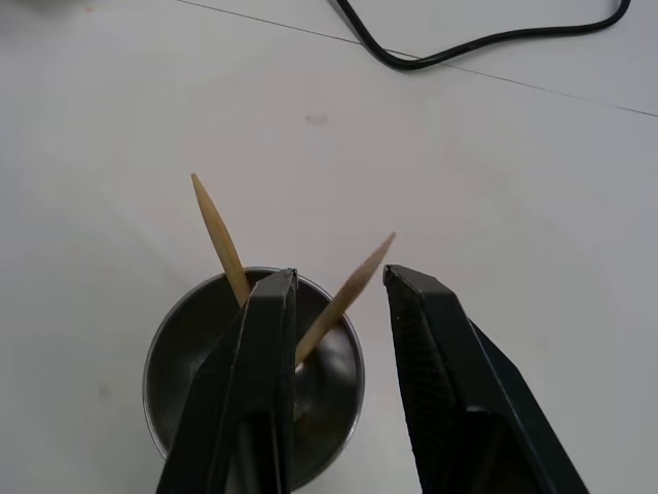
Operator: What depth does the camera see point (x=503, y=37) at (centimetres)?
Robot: Approximately 28.9 centimetres.
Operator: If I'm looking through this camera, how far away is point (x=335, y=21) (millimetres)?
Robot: 289 millimetres, roughly.
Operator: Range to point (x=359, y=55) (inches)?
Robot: Around 11.1 inches.
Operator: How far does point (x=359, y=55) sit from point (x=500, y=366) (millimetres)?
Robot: Estimated: 267 millimetres.
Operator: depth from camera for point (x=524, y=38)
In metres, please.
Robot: 0.295 metres.
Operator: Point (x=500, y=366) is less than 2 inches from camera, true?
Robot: no
